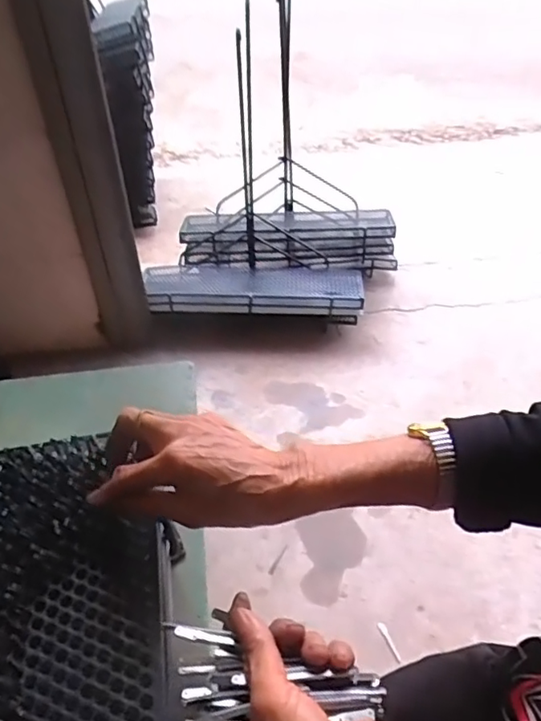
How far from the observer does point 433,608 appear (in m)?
1.045

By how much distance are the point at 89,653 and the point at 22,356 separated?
1.313m

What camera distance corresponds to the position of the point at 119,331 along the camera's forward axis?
60.55 inches

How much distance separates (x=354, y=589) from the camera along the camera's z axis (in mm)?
1068

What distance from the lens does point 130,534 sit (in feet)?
1.361

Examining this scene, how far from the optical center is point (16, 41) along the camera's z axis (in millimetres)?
1037

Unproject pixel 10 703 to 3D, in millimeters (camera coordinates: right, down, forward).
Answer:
(-153, 202, 330)

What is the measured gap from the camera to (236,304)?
1.550m

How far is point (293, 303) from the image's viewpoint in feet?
5.050

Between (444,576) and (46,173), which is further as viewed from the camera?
(46,173)

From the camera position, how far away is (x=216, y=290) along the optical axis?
1.593 meters

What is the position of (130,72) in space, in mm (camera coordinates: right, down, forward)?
(-444, -912, 1774)

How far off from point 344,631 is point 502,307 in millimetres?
1055

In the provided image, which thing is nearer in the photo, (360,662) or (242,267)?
(360,662)

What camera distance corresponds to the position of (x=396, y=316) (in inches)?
64.46

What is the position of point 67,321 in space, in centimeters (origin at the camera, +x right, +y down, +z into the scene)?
(-53.9, -10.3, 148.1)

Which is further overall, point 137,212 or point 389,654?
point 137,212

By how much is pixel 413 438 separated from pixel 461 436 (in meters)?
0.036

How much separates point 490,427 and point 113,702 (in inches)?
12.14

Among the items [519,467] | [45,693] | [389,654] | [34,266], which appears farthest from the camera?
[34,266]

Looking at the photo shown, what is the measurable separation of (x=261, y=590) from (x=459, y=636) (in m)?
0.371

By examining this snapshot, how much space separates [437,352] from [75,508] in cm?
135.1

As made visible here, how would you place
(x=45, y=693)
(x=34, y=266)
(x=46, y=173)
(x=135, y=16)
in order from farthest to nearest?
(x=135, y=16)
(x=34, y=266)
(x=46, y=173)
(x=45, y=693)
